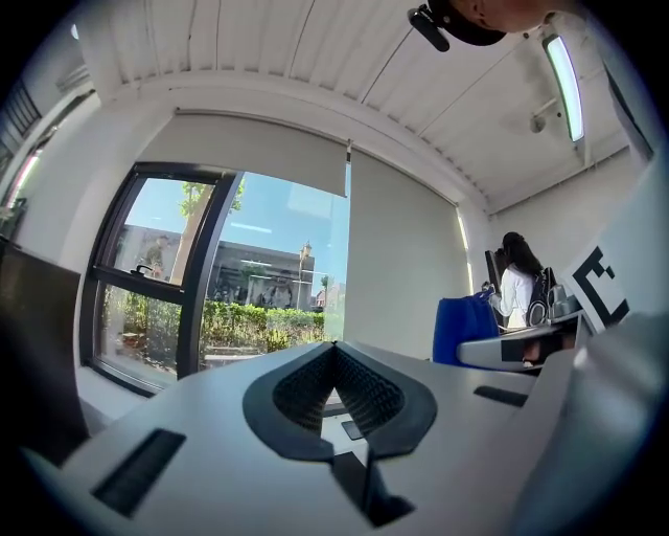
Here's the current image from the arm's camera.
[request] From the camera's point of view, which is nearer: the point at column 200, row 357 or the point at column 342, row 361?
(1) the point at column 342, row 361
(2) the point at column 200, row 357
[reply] (1)
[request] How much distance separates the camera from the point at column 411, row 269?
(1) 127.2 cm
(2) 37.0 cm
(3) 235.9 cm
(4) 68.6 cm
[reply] (1)
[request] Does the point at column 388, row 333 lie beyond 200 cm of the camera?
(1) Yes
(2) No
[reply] (2)
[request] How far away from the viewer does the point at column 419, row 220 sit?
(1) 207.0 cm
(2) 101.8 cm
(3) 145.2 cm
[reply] (3)
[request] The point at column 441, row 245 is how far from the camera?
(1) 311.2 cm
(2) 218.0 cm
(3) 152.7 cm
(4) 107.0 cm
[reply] (3)
